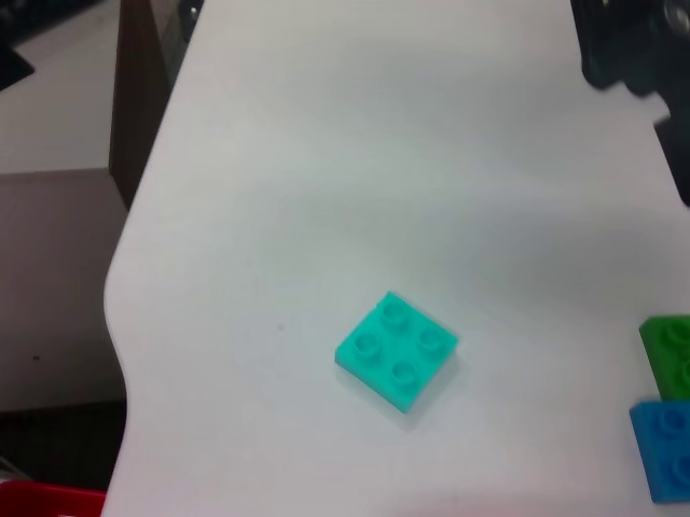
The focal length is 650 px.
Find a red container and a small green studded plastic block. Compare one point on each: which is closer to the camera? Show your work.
Red container: at (23, 498), depth ≈ 61.9 cm
Small green studded plastic block: at (396, 349), depth ≈ 22.1 cm
Comparison: 22.1 < 61.9
Closer: small green studded plastic block
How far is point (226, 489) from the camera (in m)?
0.20
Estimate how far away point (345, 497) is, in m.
0.20
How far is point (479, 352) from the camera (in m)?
0.23
